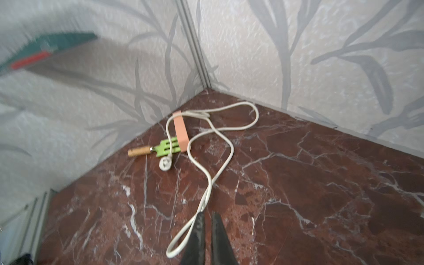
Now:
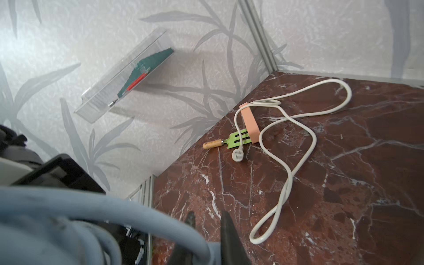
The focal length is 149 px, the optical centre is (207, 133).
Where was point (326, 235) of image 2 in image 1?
[234, 235]
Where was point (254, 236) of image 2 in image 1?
[171, 249]
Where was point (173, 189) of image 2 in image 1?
[80, 206]
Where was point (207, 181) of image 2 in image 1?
[128, 194]
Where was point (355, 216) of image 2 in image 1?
[254, 215]
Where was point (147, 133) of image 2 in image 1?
[46, 132]
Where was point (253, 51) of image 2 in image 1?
[190, 65]
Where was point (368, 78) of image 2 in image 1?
[269, 106]
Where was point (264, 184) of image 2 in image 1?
[189, 192]
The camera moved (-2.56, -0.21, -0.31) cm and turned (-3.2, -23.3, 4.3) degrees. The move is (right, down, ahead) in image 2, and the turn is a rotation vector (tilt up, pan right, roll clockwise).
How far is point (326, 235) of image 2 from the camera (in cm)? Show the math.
Match in image 1: (234, 235)
Lens distortion: small, but non-square pixels can throw off triangulation
Estimated depth ≈ 23.5 cm
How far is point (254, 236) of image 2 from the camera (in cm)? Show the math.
Match in image 1: (171, 249)
Lens distortion: small, but non-square pixels can throw off triangulation
Estimated depth ≈ 29.6 cm
